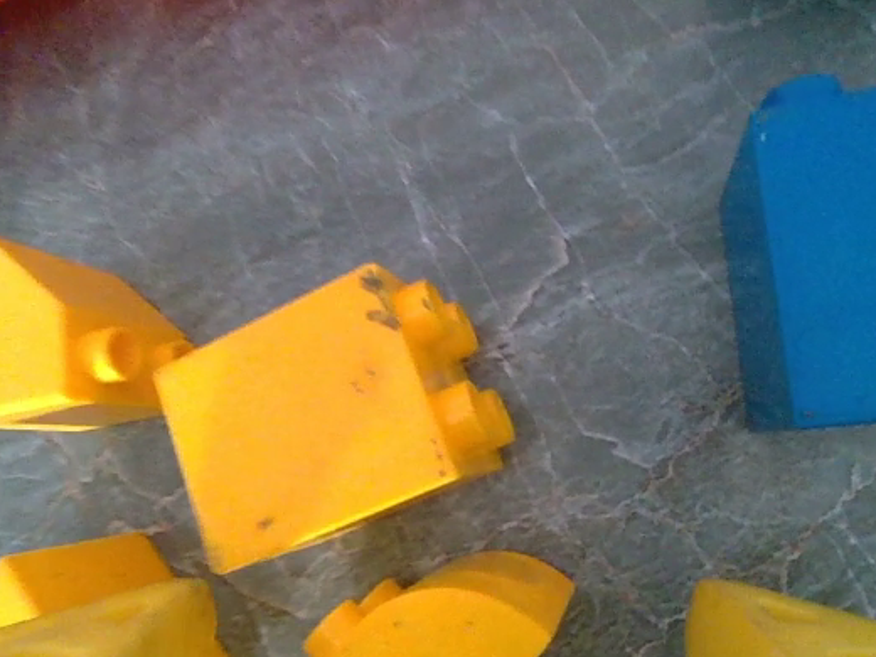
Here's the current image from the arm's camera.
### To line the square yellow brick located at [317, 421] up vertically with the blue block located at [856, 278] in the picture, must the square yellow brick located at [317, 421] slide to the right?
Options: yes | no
yes

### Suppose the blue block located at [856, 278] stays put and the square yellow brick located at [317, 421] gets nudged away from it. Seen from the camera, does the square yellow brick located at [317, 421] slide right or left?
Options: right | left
left

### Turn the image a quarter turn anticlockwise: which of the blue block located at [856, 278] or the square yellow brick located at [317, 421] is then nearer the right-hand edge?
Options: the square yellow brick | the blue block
the square yellow brick

